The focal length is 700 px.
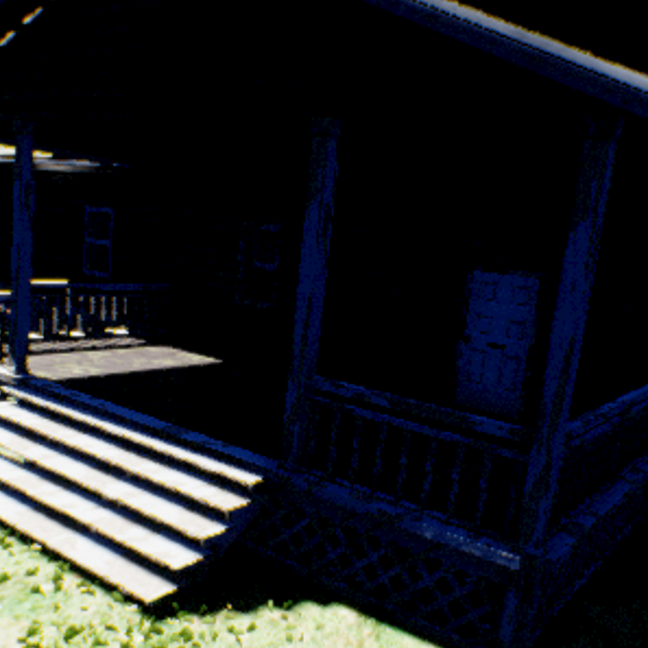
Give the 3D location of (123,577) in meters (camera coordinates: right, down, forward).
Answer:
(-1.83, 2.34, 6.23)

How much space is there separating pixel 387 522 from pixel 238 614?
1.58 m

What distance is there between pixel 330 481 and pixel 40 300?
44.9ft

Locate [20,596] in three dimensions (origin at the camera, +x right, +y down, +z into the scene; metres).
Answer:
(-2.68, 2.45, 6.04)

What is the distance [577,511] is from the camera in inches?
257

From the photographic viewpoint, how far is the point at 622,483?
775 centimetres

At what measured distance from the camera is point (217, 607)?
6.16 metres

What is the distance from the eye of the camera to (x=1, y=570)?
6460mm

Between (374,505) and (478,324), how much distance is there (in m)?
5.47

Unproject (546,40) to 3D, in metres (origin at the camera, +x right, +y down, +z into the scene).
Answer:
(1.48, -1.84, 4.76)

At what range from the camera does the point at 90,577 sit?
6511 millimetres

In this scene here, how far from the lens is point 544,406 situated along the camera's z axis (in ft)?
17.8

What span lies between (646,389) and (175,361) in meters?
7.71

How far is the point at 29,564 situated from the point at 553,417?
5.07m

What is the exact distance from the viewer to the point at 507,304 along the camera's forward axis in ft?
35.5

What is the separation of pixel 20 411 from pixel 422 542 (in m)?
5.67

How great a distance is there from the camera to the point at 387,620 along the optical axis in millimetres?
6285

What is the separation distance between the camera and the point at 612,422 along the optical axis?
7189 mm
